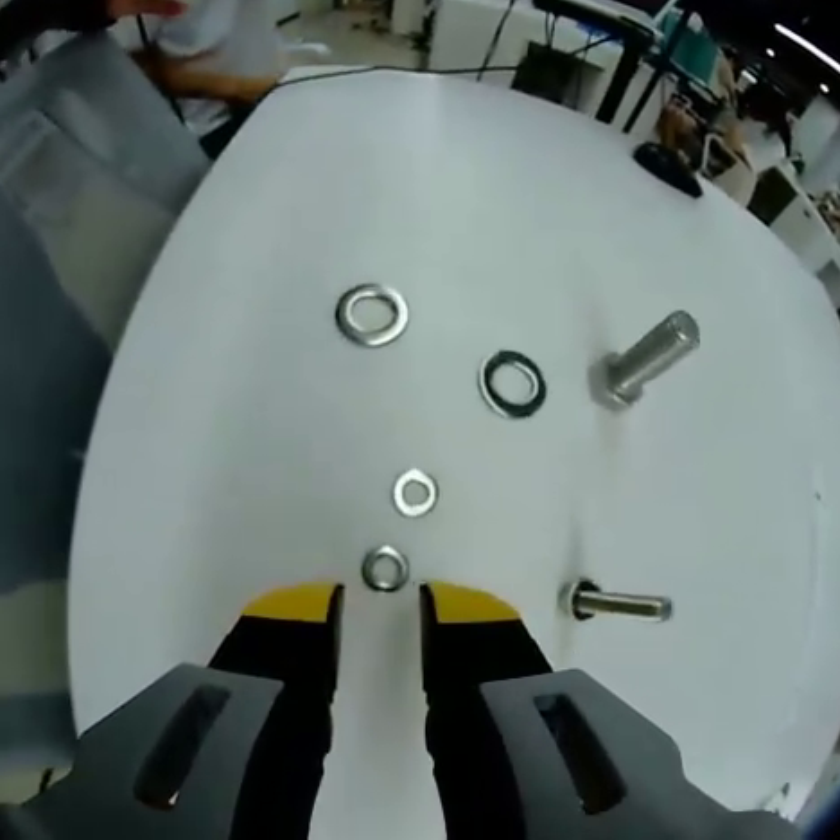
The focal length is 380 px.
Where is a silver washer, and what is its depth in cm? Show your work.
Position in the image: (361, 336)
Opposite edges: (336, 315), (408, 315)
Apparent size = 408 − 336 = 72 px
Real size ≈ 3.5 cm
Distance = focal length × real size / apparent size = 380 × 3.5 / 72 = 18.5 cm
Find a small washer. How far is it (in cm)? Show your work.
Position in the image: (385, 557)
Opposite edges: (361, 568), (408, 568)
Apparent size = 408 − 361 = 47 px
Real size ≈ 1.9 cm
Distance = focal length × real size / apparent size = 380 × 1.9 / 47 = 15.4 cm
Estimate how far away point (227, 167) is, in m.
0.226
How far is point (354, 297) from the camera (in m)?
0.184
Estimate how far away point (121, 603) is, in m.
0.130
